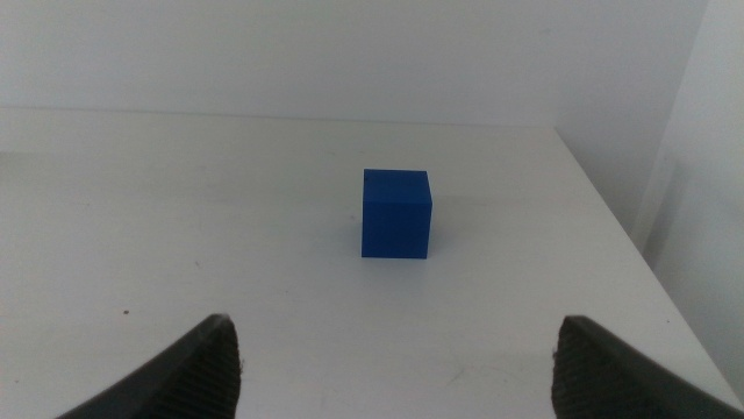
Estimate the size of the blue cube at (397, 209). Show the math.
Physical size ≈ 6.8 cm
Opposite edges: (396, 258), (398, 170)
Size in the image = √((398 - 396)² + (258 - 170)²) = 88 px
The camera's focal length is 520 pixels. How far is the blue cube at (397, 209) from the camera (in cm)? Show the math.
Depth = focal length × physical size / size in the image = 520 × 6.8 / 88 = 40.2 cm
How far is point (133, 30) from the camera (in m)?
0.602
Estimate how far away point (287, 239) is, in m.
0.423
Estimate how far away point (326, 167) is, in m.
0.537
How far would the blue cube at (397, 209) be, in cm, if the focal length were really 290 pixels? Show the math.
Depth = focal length × physical size / size in the image = 290 × 6.8 / 88 = 22.4 cm
